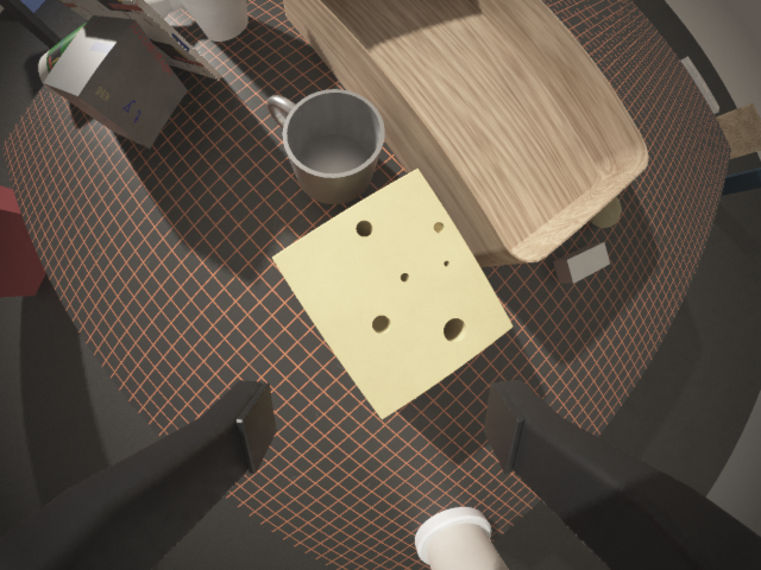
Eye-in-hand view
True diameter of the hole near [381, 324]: 13 mm
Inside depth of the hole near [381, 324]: 16 mm
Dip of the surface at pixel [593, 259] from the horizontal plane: 0 deg
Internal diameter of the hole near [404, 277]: 6 mm
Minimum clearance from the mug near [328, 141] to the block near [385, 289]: 18 mm
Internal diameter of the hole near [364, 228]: 11 mm
